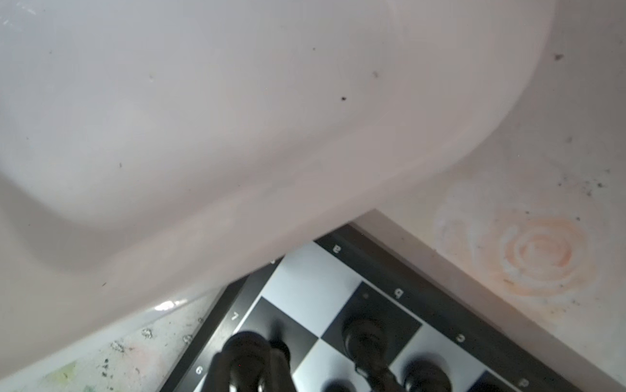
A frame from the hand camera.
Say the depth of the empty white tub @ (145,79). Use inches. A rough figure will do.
~6 inches
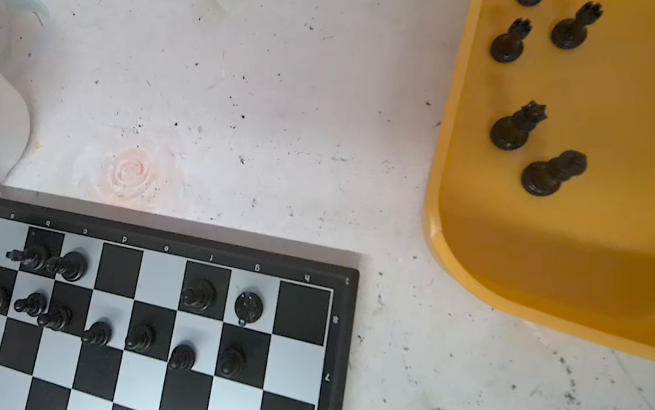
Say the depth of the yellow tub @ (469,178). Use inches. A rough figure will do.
~12 inches
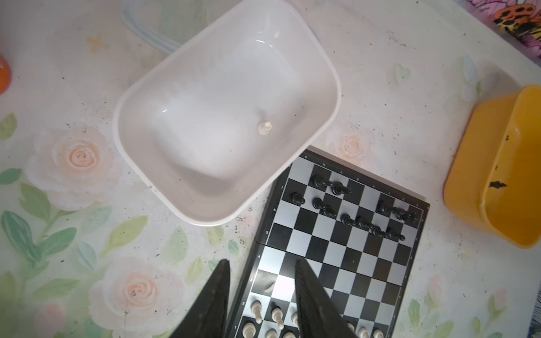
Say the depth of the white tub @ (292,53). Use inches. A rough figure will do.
~10 inches
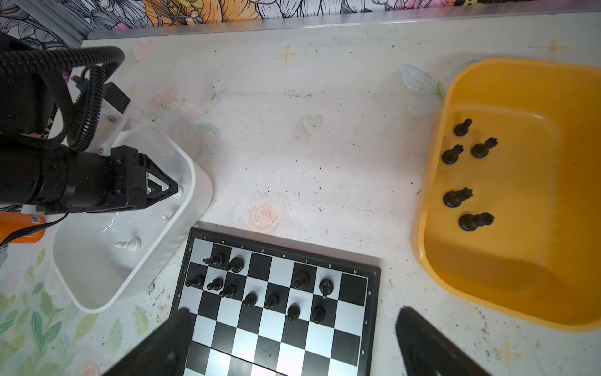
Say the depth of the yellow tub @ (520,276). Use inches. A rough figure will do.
~10 inches
